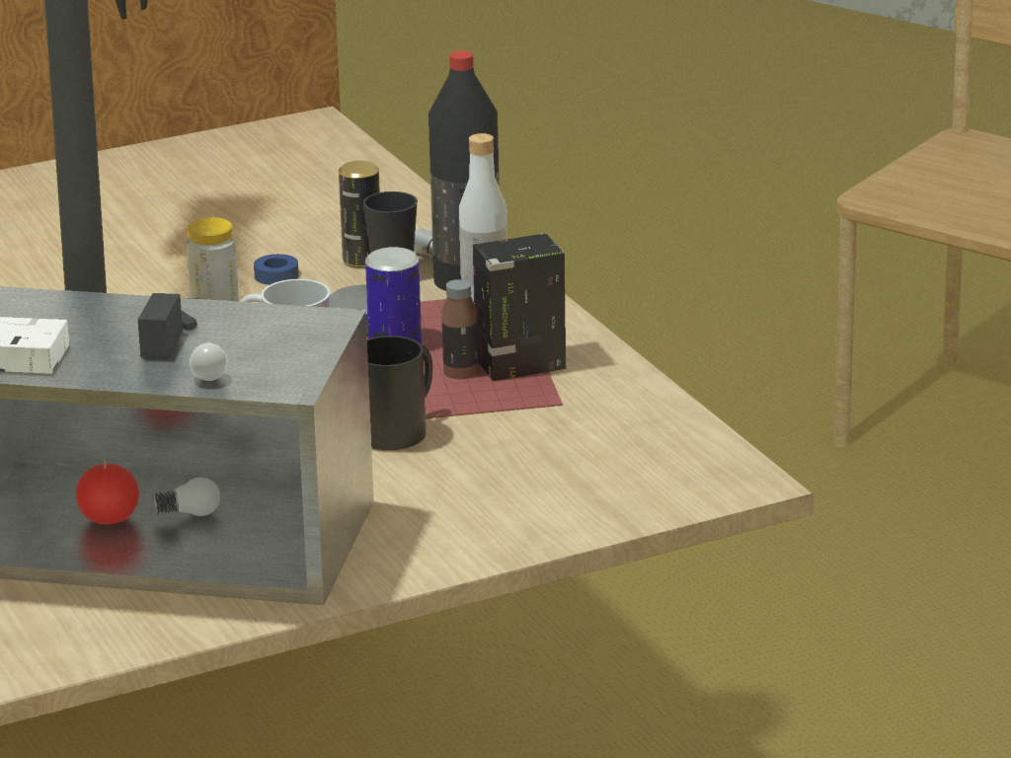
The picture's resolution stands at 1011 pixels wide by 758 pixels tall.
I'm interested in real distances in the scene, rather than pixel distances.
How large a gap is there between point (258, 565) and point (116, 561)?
6.16 inches

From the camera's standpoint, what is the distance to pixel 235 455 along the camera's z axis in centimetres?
369.5

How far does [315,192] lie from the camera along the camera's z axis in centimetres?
450.5

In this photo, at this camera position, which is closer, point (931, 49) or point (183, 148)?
point (183, 148)

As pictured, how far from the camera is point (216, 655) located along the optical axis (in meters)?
3.409

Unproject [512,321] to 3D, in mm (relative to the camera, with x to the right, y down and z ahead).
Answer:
(9, -70, 3929)

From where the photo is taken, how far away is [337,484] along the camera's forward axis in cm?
350.3

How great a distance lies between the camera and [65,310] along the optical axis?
11.810 ft

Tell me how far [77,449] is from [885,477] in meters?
2.148

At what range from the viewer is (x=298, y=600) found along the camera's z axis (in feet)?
11.429

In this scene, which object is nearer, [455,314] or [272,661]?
[455,314]

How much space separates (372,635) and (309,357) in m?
1.686

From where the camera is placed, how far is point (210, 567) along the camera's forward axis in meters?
3.525

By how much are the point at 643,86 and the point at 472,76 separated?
317.3 cm

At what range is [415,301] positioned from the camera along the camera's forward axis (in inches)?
157.59

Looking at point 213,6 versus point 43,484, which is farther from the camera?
point 213,6

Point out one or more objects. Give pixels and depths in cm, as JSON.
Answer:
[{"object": "jar", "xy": [212, 260], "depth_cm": 401.8}, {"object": "box", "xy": [160, 326], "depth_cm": 346.6}]

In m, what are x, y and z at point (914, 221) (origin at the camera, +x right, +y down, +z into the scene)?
(0.677, -0.261, 5.382)
